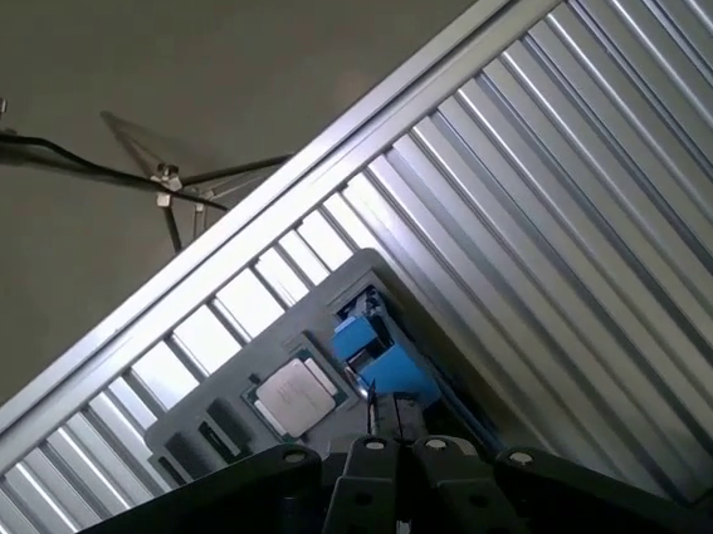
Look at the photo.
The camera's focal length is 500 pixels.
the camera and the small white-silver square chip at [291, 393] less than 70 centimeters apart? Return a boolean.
true
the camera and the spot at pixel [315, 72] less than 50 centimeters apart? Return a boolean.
false
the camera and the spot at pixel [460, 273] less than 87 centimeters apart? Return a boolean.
true
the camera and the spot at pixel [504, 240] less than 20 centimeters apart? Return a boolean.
false
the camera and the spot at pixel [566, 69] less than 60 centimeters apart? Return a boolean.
true
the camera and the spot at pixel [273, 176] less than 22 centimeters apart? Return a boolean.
false
